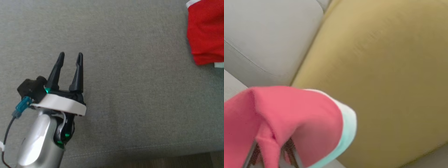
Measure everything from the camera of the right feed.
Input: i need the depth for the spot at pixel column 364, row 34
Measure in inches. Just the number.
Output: 17.9
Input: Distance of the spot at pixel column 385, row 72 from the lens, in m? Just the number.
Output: 0.438
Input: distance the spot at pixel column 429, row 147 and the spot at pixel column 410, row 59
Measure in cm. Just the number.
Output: 19.5
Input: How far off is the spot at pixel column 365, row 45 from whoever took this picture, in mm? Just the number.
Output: 447
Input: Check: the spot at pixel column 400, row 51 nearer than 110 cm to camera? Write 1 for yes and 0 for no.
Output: 1
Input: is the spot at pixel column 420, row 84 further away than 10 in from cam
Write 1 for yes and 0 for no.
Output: 1
